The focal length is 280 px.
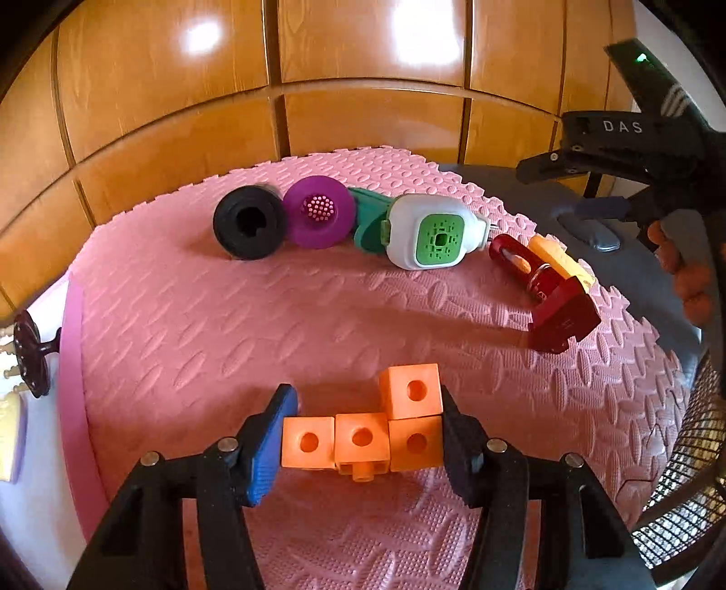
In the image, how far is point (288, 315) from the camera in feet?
0.535

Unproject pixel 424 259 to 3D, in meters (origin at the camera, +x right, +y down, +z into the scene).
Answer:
(0.042, -0.037, 0.177)

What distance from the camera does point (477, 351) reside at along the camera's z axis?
5.68 inches

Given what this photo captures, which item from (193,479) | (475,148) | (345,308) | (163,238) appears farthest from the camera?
(475,148)

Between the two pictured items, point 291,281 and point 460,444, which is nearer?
point 460,444

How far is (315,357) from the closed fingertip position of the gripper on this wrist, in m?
0.030

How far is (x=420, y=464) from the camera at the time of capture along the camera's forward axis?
0.087m

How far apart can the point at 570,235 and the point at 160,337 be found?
1.595 ft

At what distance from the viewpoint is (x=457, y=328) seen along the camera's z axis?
156 millimetres

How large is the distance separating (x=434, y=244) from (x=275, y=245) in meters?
0.114

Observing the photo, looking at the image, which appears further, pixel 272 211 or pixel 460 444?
pixel 272 211

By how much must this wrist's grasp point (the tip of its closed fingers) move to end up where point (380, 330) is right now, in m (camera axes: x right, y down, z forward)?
(0.011, -0.027, 0.025)

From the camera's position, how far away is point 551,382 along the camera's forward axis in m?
0.127

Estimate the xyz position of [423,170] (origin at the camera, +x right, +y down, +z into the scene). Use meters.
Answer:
(0.089, -0.208, 0.353)

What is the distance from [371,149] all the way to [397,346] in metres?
0.417

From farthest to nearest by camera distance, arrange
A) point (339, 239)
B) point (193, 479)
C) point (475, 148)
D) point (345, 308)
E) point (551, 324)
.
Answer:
point (475, 148), point (339, 239), point (345, 308), point (551, 324), point (193, 479)

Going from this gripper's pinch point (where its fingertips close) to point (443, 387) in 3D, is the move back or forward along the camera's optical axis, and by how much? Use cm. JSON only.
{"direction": "back", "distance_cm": 2.1}

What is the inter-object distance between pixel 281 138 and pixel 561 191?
572mm

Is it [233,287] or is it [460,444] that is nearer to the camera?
[460,444]

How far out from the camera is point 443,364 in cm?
13.9

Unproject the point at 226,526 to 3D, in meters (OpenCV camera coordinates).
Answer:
(-0.030, 0.046, 0.043)

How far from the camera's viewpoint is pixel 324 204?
0.645 feet

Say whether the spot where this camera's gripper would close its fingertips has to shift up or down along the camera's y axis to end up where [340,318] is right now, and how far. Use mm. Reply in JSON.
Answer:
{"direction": "up", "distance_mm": 33}

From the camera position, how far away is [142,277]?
19.3 cm

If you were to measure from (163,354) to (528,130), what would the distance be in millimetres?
851

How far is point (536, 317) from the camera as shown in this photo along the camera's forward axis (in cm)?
13.9

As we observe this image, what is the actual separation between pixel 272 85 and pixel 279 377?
440 millimetres
